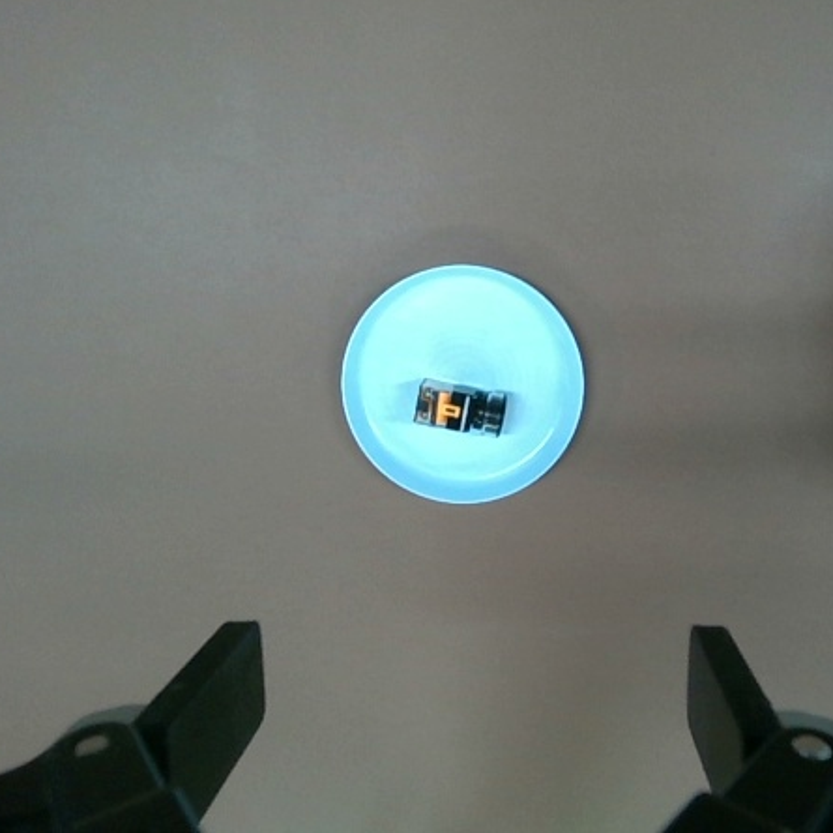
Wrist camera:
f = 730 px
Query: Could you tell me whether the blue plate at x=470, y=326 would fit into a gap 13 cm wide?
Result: no
